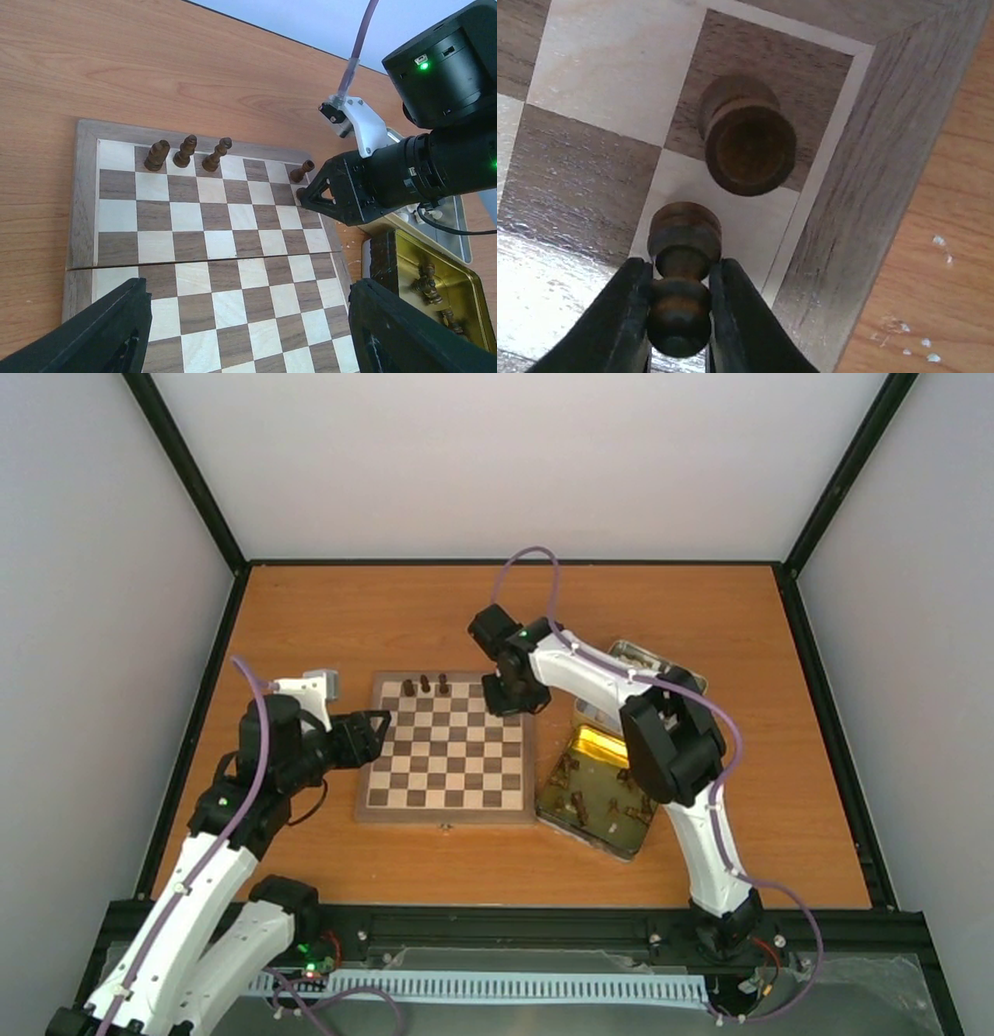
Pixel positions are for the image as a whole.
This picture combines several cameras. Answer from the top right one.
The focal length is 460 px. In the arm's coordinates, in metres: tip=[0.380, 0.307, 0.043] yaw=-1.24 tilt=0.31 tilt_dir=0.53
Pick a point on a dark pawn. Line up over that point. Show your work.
Dark pawn: pixel (682, 282)
Where the gripper would land: (686, 276)
Offset right in the picture: about 0.000 m
Offset up in the picture: about 0.006 m
Picture right, in the arm's axes = (cos(yaw), sin(yaw)) = (cos(-1.24), sin(-1.24)) = (0.325, -0.946)
Picture up, in the arm's axes = (-sin(yaw), cos(yaw)) = (0.946, 0.325)
Move = offset right * picture right + offset up * picture up = 0.000 * (0.325, -0.946) + 0.006 * (0.946, 0.325) = (0.006, 0.002) m
Target = tip + move = (0.380, 0.307) + (0.006, 0.002) = (0.386, 0.309) m
Length of the move = sqrt(0.006^2 + 0.002^2) = 0.006 m
Lined up before the move (within 0.02 m)? 0.006 < 0.02, so yes
